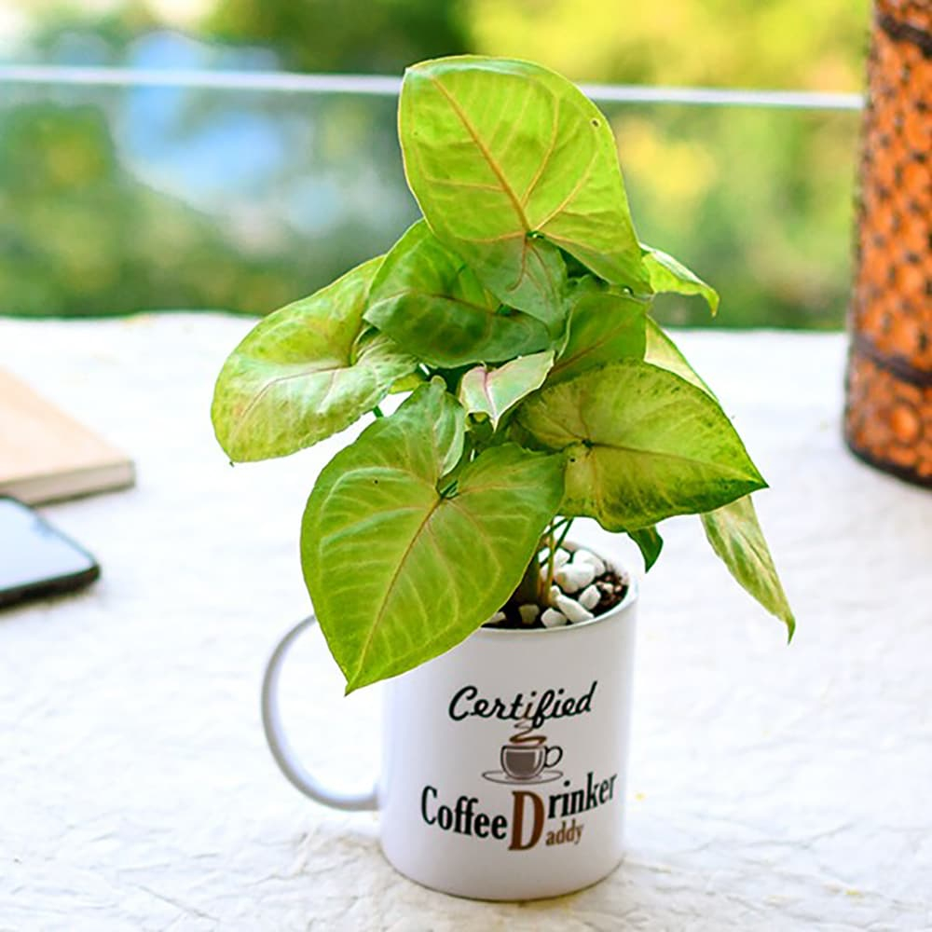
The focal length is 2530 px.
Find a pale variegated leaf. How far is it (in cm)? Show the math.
Pixel: (638, 445)
Edge pixels: (517, 410), (763, 483)
Size in pixels = sqrt((763 - 517)**2 + (483 - 410)**2) = 257 px
Real size ~ 7.9 cm
Depth = focal length * real size / size in pixels = 2530 * 7.9 / 257 = 77.8 cm
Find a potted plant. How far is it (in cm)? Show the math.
Pixel: (492, 480)
Edge pixels: (492, 62), (492, 897)
Size in pixels = 897 - 62 = 835 px
Real size ~ 26.2 cm
Depth = focal length * real size / size in pixels = 2530 * 26.2 / 835 = 79.4 cm
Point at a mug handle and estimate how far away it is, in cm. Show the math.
Pixel: (282, 744)
Edge pixels: (269, 658), (331, 807)
Size in pixels = sqrt((331 - 269)**2 + (807 - 658)**2) = 161 px
Real size ~ 5.8 cm
Depth = focal length * real size / size in pixels = 2530 * 5.8 / 161 = 91.1 cm
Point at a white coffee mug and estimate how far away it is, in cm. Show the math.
Pixel: (500, 759)
Edge pixels: (312, 798), (628, 717)
Size in pixels = sqrt((628 - 312)**2 + (798 - 717)**2) = 326 px
Real size ~ 11.0 cm
Depth = focal length * real size / size in pixels = 2530 * 11.0 / 326 = 85.4 cm
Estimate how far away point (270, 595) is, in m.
1.159
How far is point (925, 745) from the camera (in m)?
1.018
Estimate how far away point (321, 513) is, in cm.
77.1
